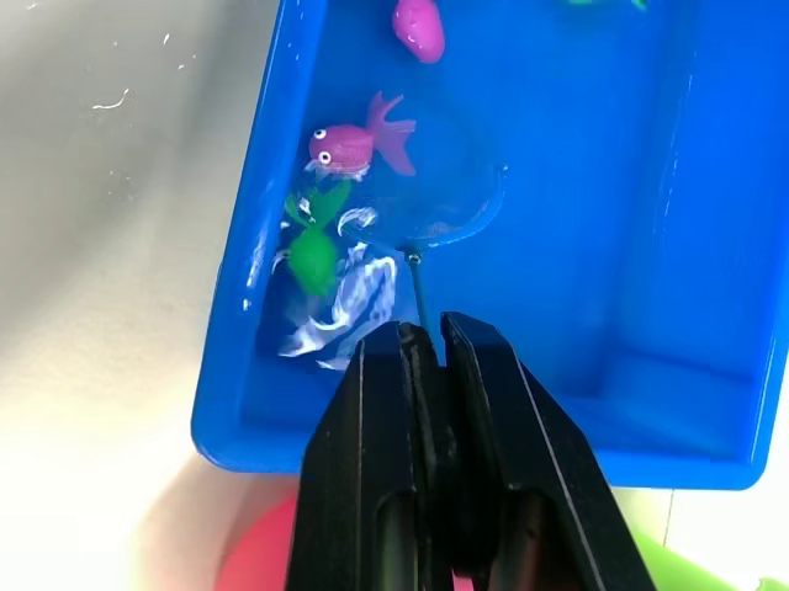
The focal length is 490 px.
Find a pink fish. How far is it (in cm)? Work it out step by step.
Pixel: (340, 148)
Endpoints: (312, 136), (408, 136)
Span in pixels = 408 − 312 = 96 px
Actual span ≈ 3.7 cm
Distance = focal length × actual span ÷ span in pixels = 490 × 3.7 ÷ 96 = 18.9 cm
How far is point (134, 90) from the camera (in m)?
0.173
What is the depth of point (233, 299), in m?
0.109
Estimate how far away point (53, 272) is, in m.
0.170
